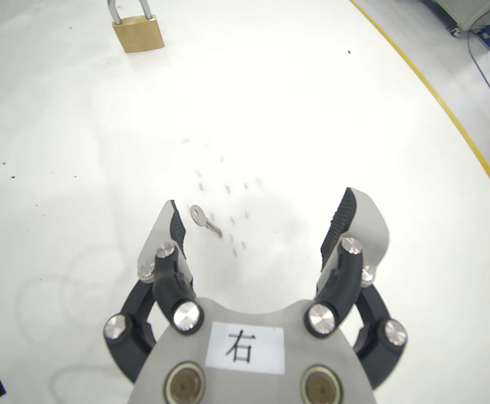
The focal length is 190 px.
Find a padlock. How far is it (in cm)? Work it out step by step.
Location: (138, 33)
Opposite edges: (113, 30), (156, 17)
Size in pixels = sqrt((156 - 113)**2 + (30 - 17)**2) = 45 px
Real size ~ 4.6 cm
Depth = focal length * real size / size in pixels = 190 * 4.6 / 45 = 19.4 cm
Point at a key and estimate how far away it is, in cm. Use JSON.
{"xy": [204, 221], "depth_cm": 16.5}
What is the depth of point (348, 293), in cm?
6.5
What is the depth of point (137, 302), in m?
0.073
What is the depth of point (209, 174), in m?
0.175
